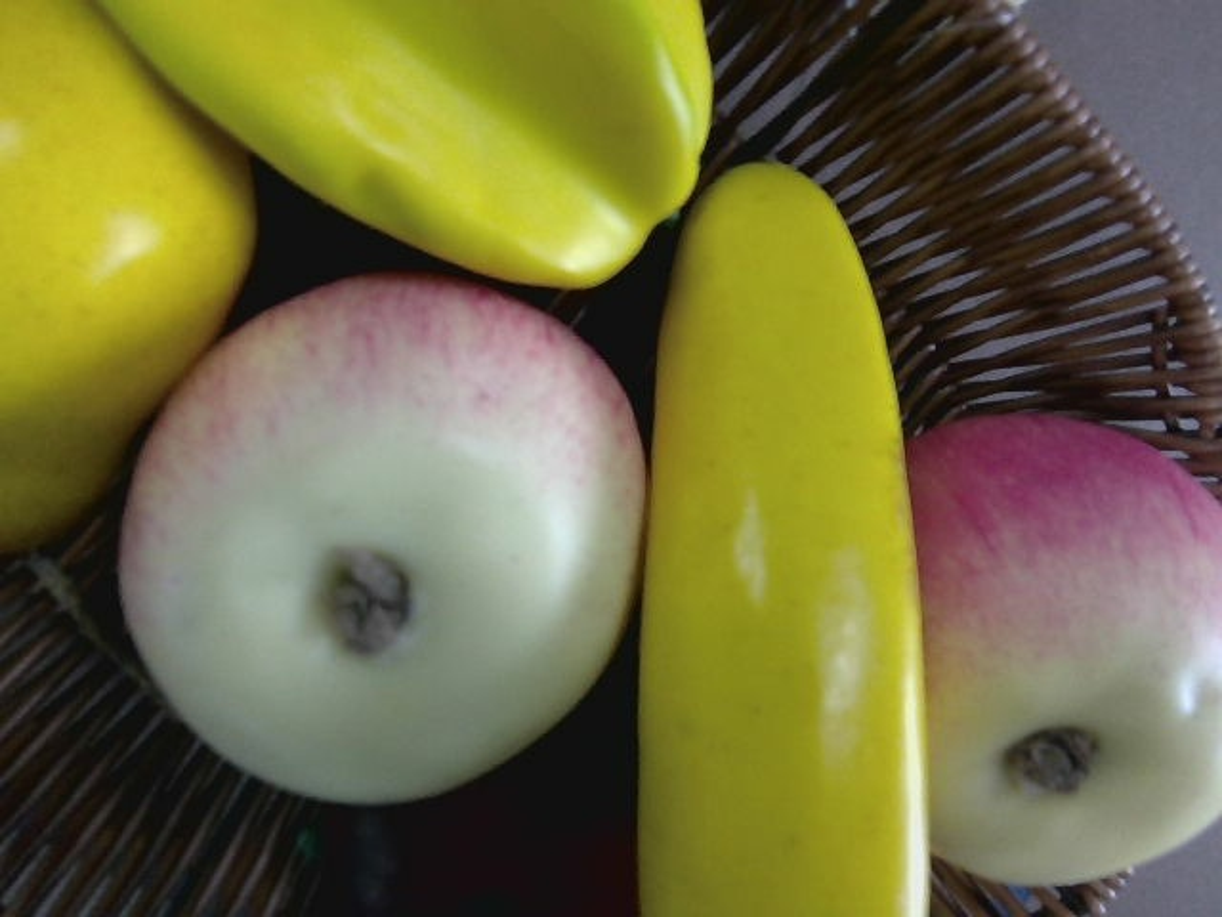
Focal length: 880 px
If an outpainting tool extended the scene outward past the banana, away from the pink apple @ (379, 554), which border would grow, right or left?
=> right
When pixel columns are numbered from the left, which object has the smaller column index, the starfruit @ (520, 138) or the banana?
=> the starfruit
